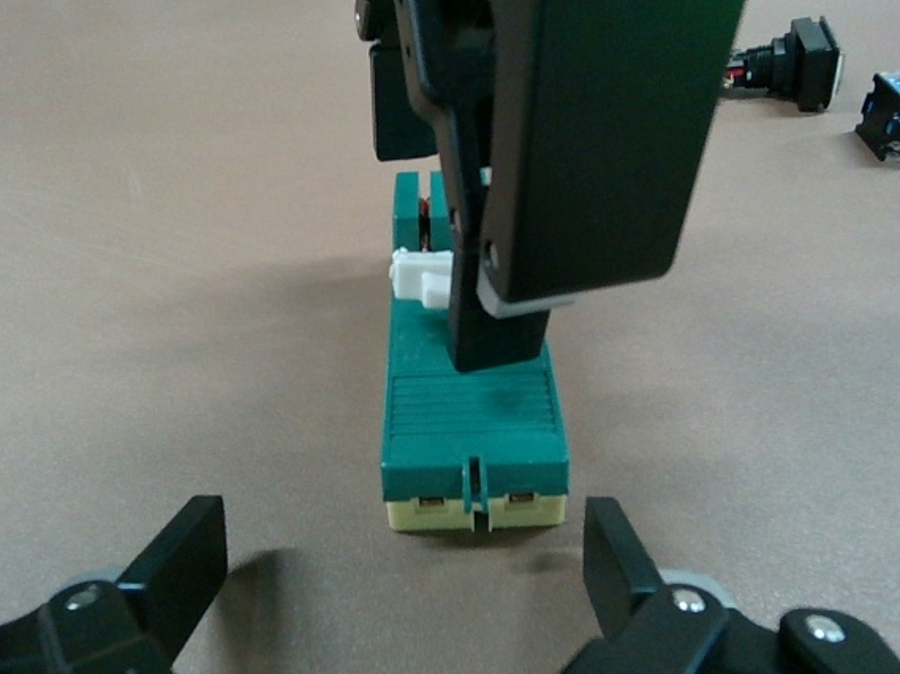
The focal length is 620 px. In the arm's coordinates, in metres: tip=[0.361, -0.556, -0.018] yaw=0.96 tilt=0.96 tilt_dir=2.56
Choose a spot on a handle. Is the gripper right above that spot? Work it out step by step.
Handle: pixel (418, 276)
Spot straight below the gripper: (404, 532)
Offset right in the image ≈ 0.007 m
Offset up in the image ≈ 0.037 m
Image right, in the arm's axes = (cos(yaw), sin(yaw)) = (cos(0.96), sin(0.96)) = (0.574, 0.819)
Image up, in the arm's axes = (-sin(yaw), cos(yaw)) = (-0.819, 0.574)
Move = offset right · image right + offset up · image up = 0.007 · (0.574, 0.819) + 0.037 · (-0.819, 0.574) = (-0.026, 0.027) m
Goal = tip + move = (0.361, -0.556) + (-0.026, 0.027) = (0.335, -0.529) m
Distance to move = √((-0.026)² + 0.027²) = 0.037 m
Lined up (within 0.02 m)? 0.037 ≥ 0.02, so no
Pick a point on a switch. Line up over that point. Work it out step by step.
Switch: pixel (475, 420)
Spot straight below the gripper: (404, 532)
Offset right in the image ≈ 0.021 m
Offset up in the image ≈ 0.007 m
Image right, in the arm's axes = (cos(yaw), sin(yaw)) = (cos(0.96), sin(0.96)) = (0.574, 0.819)
Image up, in the arm's axes = (-sin(yaw), cos(yaw)) = (-0.819, 0.574)
Move = offset right · image right + offset up · image up = 0.021 · (0.574, 0.819) + 0.007 · (-0.819, 0.574) = (0.006, 0.021) m
Goal = tip + move = (0.361, -0.556) + (0.006, 0.021) = (0.367, -0.535) m
Distance to move = √(0.006² + 0.021²) = 0.022 m
Lined up before moving (within 0.02 m)? 0.022 ≥ 0.02, so no
